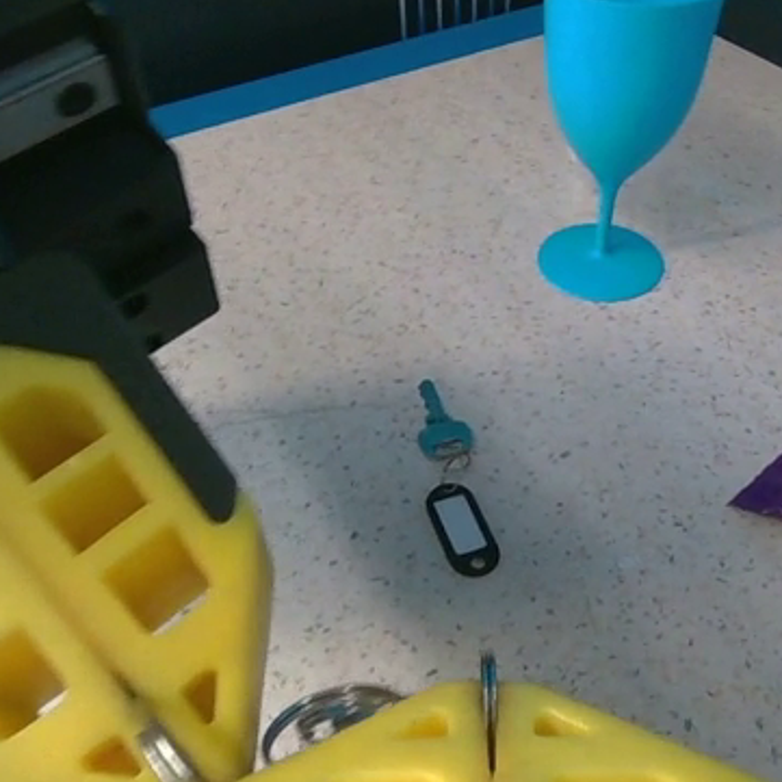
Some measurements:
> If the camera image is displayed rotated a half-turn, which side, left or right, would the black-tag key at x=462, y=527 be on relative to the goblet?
right
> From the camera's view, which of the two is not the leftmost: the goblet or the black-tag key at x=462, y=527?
the goblet
